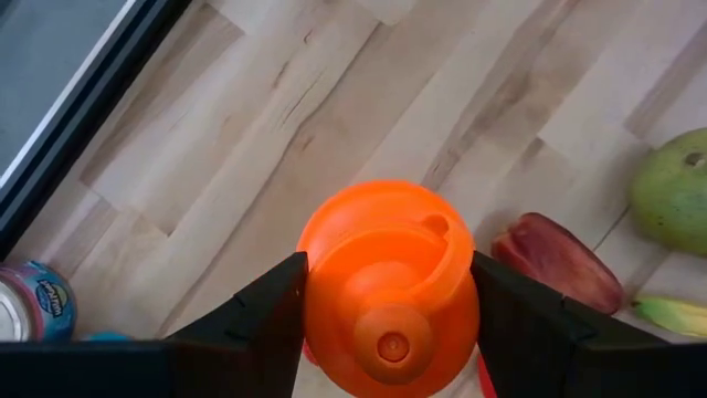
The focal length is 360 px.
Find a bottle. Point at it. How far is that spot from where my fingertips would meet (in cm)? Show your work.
Where the fingertips would meet: at (389, 265), depth: about 11.0 cm
Bottle: at (389, 290), depth: about 8.1 cm
Ahead = object depth - fingertip depth = 8.1 - 11.0 = -2.9 cm
Right of the fingertips: about -0.3 cm
Down from the fingertips: about 0.1 cm
Distance = sqrt(ahead^2 + right^2 + down^2) = sqrt((-2.9)^2 + (-0.3)^2 + 0.1^2) = 2.9 cm
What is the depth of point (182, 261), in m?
0.280
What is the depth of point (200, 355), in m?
0.045
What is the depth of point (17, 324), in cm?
24.3
